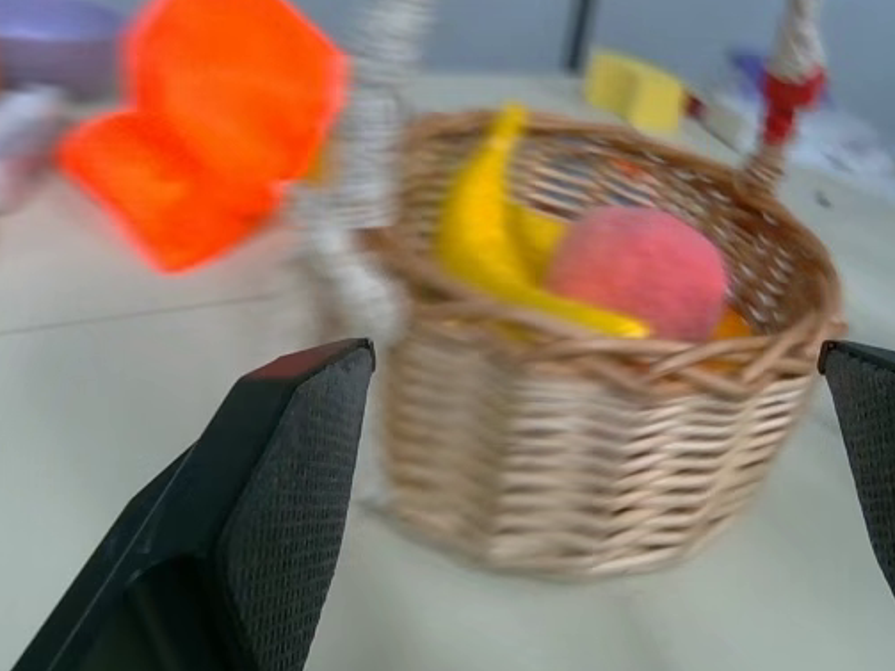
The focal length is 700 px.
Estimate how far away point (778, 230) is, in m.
0.31
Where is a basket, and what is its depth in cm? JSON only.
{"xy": [554, 449], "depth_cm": 21.5}
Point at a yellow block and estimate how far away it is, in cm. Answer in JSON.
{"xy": [625, 84], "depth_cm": 73.4}
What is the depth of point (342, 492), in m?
0.09
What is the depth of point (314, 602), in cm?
7.9
